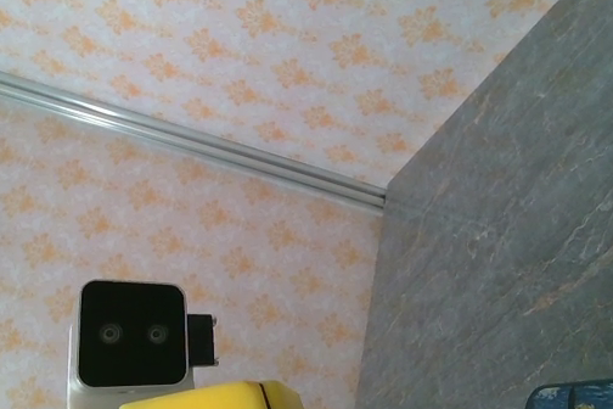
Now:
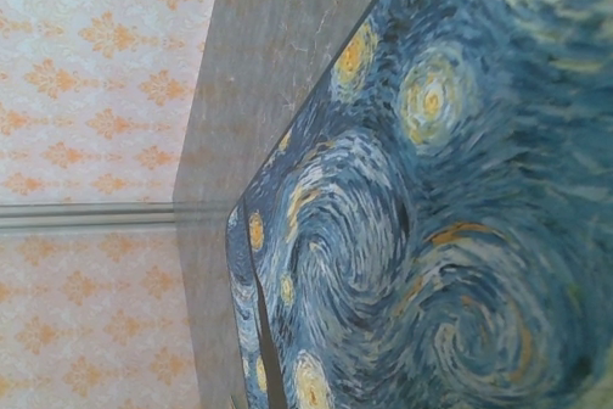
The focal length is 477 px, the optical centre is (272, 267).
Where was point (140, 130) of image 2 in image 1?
[395, 116]
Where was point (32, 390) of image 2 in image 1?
[220, 306]
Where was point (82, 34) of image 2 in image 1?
[399, 20]
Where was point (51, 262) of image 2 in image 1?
[265, 206]
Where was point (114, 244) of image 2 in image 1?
[320, 208]
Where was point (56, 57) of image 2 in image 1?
[365, 34]
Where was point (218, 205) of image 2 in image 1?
[467, 204]
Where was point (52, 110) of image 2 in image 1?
[334, 77]
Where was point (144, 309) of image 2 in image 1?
[327, 274]
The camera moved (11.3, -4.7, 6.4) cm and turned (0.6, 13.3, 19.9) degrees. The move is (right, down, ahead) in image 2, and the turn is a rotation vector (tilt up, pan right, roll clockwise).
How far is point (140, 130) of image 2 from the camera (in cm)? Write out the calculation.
In image 1: (395, 116)
Lens distortion: small
Corrected for the turn = (395, 116) rotated by (-0.6, -13.3, -19.9) degrees = (228, 111)
Disparity in x = 228 − 140 = 88 px
Pixels from centre = 228 − 272 = -44 px
Depth = (focal length × move right − pixels from centre × move ahead) ÷ disparity = (477 × 11.3 − (-44) × 6.4) ÷ 88 = (5390.1 − (-281.6)) ÷ 88 = 5671.7 ÷ 88 = 64.5 cm
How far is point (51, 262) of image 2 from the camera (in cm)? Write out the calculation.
In image 1: (265, 206)
Lens distortion: small
Corrected for the turn = (265, 206) rotated by (-0.6, -13.3, -19.9) degrees = (134, 235)
Disparity in x = 134 − 51 = 83 px
Pixels from centre = 134 − 272 = -138 px
Depth = (focal length × move right − pixels from centre × move ahead) ÷ disparity = (477 × 11.3 − (-138) × 6.4) ÷ 83 = (5390.1 − (-883.2)) ÷ 83 = 6273.3 ÷ 83 = 75.6 cm
